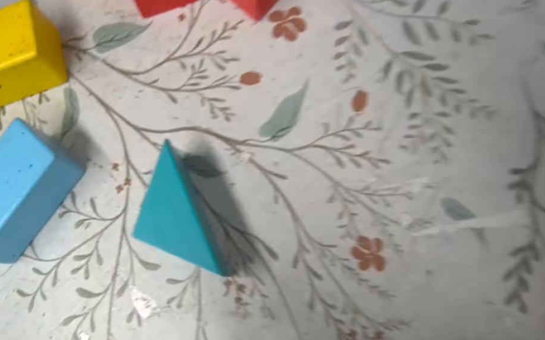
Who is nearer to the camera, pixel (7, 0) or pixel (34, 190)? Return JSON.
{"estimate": "pixel (34, 190)"}
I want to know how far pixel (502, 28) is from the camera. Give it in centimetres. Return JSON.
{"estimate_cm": 19.9}
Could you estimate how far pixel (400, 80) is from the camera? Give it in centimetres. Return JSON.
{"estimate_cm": 19.5}
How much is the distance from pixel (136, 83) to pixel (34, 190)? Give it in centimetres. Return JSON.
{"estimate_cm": 7.0}
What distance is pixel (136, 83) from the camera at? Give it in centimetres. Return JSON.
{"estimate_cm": 19.6}
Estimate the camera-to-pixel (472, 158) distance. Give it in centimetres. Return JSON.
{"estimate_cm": 18.7}
